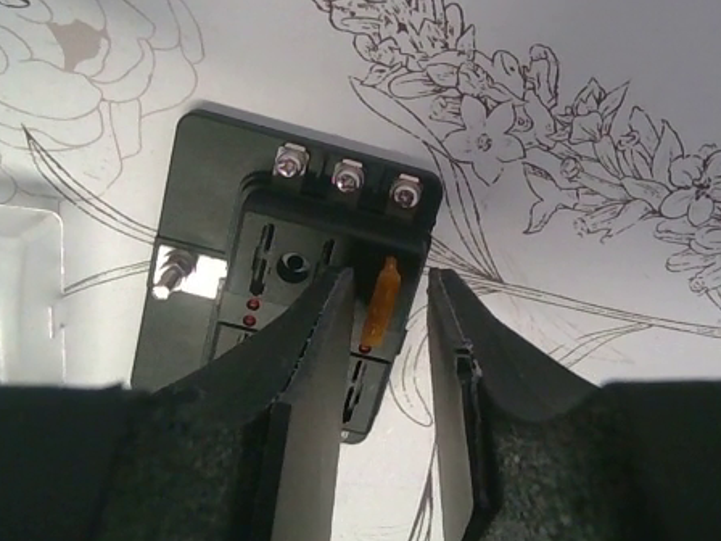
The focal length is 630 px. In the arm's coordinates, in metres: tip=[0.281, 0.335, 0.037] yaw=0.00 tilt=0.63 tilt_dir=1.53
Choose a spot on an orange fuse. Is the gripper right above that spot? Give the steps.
Orange fuse: pixel (382, 301)
Spot straight below the gripper: (375, 271)
Offset right in the image ≈ 0.002 m
Offset up in the image ≈ -0.008 m
Image right, in the arm's axes = (cos(yaw), sin(yaw)) = (cos(0.00), sin(0.00)) = (1.000, 0.000)
Image up, in the arm's axes = (-sin(yaw), cos(yaw)) = (0.000, 1.000)
Move = offset right · image right + offset up · image up = 0.002 · (1.000, 0.000) + (-0.008) · (0.000, 1.000) = (0.002, -0.008) m
New position = tip + move = (0.281, 0.335) + (0.002, -0.008) = (0.283, 0.327) m
Distance to move = √(0.002² + (-0.008)²) = 0.008 m
Lined up (within 0.02 m)? 0.008 < 0.02, so yes
